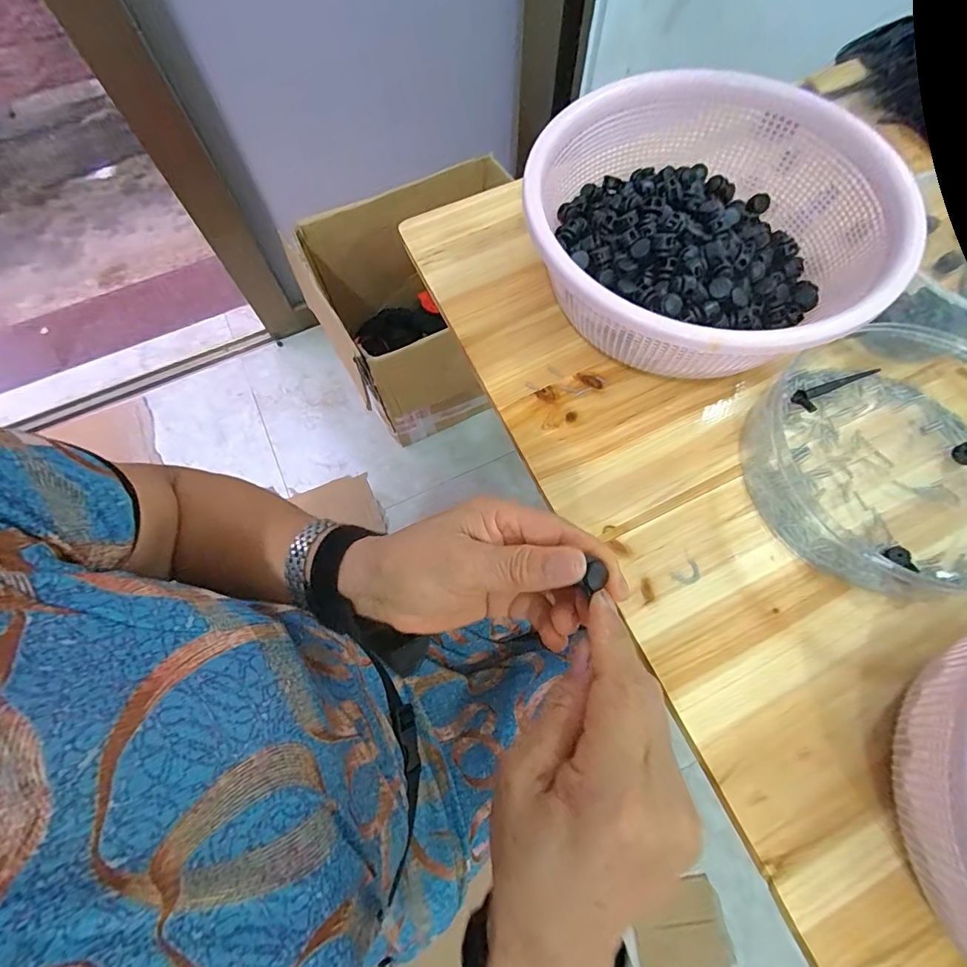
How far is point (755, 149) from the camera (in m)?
0.33
